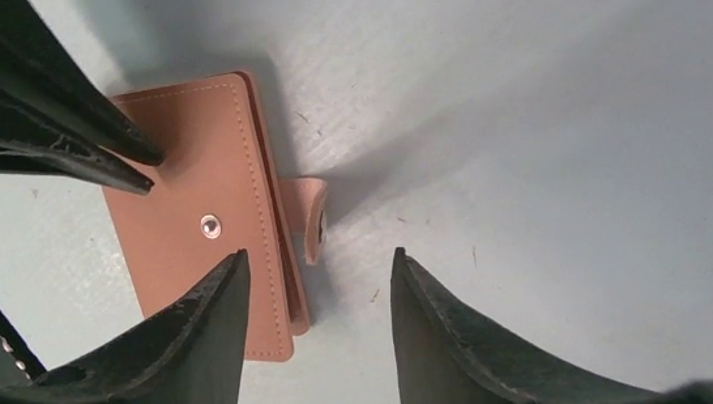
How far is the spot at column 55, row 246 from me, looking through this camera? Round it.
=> 0.26 m
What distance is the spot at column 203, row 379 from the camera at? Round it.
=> 0.09 m
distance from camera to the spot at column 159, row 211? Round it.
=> 0.21 m
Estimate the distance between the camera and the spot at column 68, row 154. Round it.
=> 0.16 m
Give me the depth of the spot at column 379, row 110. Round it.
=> 0.18 m
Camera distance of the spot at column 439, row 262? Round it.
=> 0.19 m
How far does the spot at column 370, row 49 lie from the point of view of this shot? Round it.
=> 0.18 m
